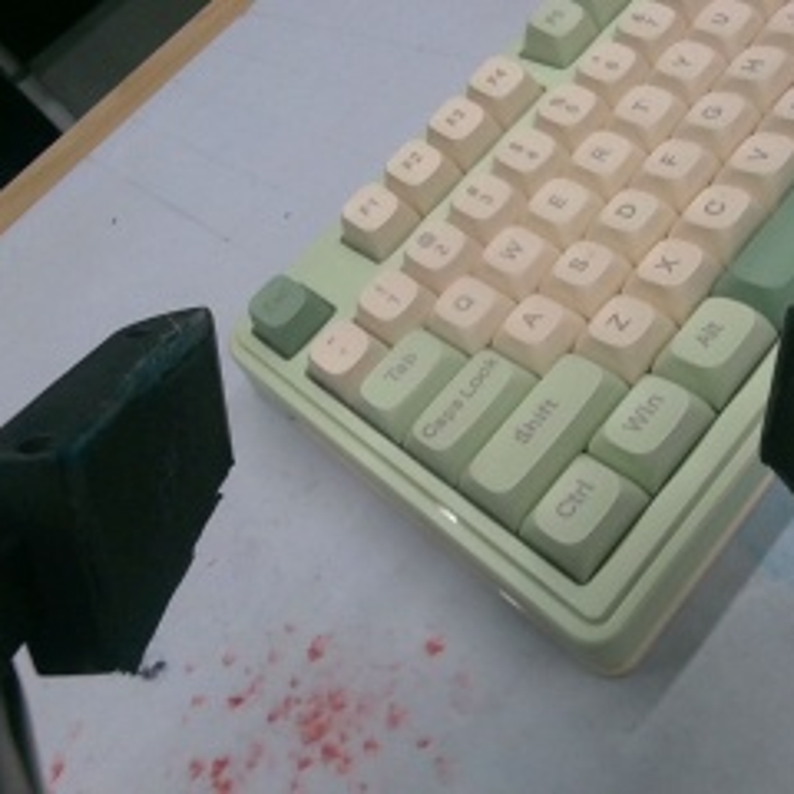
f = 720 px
What does the Ctrl key seen at [580, 521] measure across? Answer in mm. -> Approx. 17 mm
